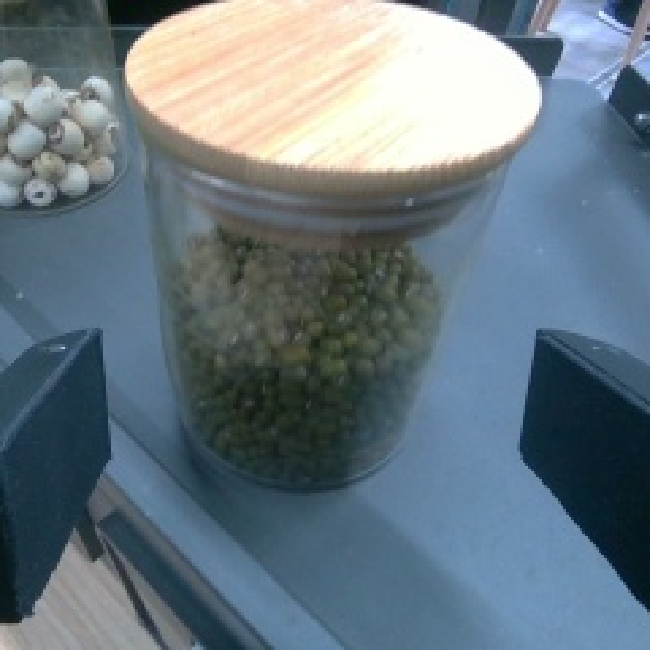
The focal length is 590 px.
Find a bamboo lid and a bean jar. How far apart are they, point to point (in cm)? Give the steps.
Bamboo lid: at (320, 98), depth ≈ 9.3 cm
Bean jar: at (6, 60), depth ≈ 18.3 cm
Difference in the image plane ≈ 10.1 cm
Depth difference = 18.3 - 9.3 = 9.0 cm
Total distance = √(difference in the image plane² + depth difference²) = √(10.1² + 9.0²) = 13.5 cm
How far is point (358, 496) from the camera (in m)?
0.15
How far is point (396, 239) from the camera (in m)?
0.09
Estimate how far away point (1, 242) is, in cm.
20.9
